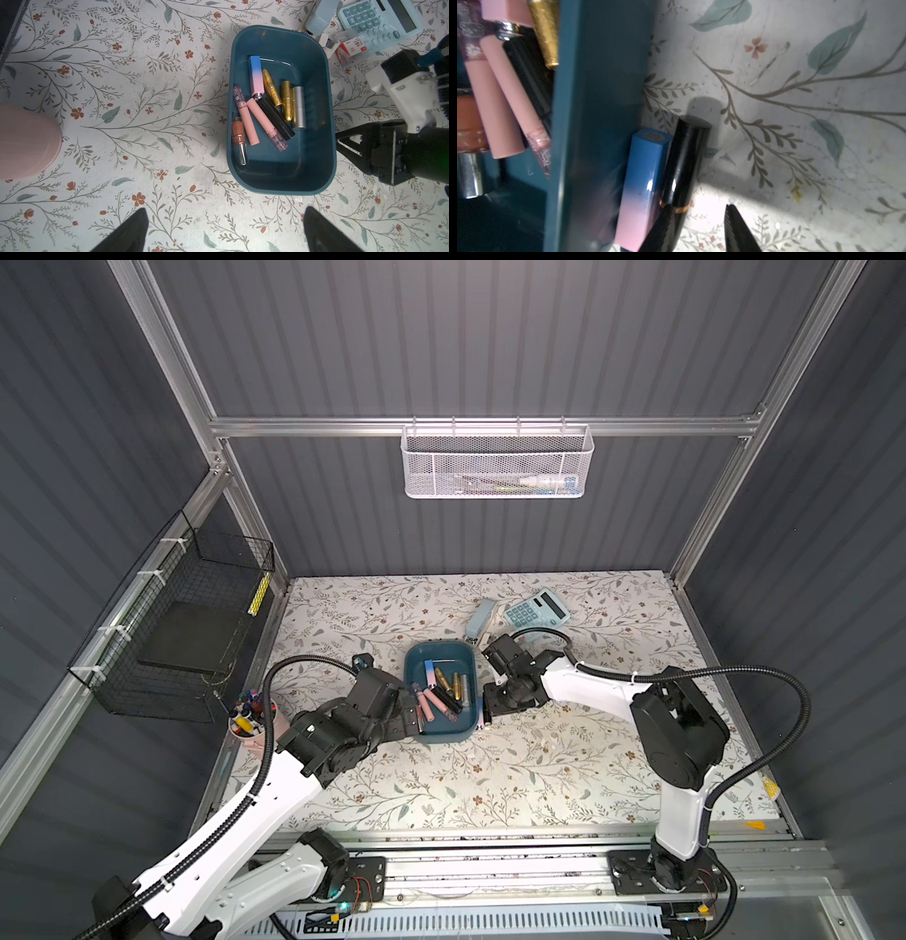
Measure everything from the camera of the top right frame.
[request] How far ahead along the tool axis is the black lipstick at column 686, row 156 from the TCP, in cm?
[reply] roughly 1.5 cm
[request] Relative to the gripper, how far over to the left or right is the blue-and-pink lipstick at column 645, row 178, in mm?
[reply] left 33 mm
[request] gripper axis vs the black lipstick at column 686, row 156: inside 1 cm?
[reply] nope
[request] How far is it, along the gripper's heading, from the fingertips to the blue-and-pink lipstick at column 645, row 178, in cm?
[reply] roughly 1.3 cm
